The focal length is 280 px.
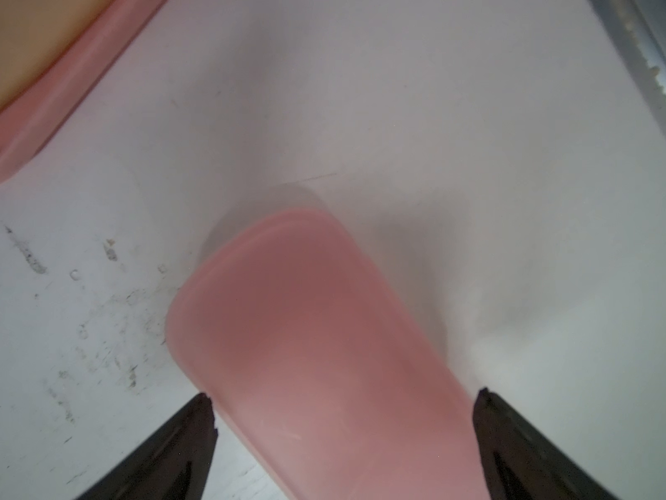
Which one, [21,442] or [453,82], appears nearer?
[453,82]

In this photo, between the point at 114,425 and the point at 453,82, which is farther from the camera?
the point at 114,425

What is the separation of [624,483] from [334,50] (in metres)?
0.201

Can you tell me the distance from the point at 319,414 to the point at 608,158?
14.3cm

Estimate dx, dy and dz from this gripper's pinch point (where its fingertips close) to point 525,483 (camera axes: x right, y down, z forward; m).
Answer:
(0.046, 0.007, -0.024)

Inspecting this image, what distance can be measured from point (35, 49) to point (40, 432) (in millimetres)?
139

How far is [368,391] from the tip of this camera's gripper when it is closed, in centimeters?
2.1

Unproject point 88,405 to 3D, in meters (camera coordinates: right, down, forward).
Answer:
(-0.103, 0.061, 0.122)

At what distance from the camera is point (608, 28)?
0.094m

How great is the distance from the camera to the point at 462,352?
0.367 ft

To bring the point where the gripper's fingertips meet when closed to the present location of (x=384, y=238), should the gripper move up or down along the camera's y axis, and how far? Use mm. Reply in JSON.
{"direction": "up", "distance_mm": 54}

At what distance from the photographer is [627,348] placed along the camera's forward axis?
0.108m

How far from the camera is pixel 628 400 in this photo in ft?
0.364

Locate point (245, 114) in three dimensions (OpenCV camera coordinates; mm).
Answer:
(-32, -46, 103)

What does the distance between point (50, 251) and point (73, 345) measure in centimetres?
3.6

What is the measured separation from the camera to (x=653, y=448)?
0.370 ft

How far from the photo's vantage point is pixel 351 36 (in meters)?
0.097

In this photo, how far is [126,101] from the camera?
10.4cm

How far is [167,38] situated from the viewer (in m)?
0.100

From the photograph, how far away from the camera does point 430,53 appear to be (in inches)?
3.81

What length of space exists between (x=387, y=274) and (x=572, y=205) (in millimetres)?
73

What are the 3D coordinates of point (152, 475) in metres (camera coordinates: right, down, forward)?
(-0.045, 0.052, 0.072)

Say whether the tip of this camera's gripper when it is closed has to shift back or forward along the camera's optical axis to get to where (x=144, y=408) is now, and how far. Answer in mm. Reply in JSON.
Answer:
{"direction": "forward", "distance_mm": 26}

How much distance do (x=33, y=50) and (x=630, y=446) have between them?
259 mm
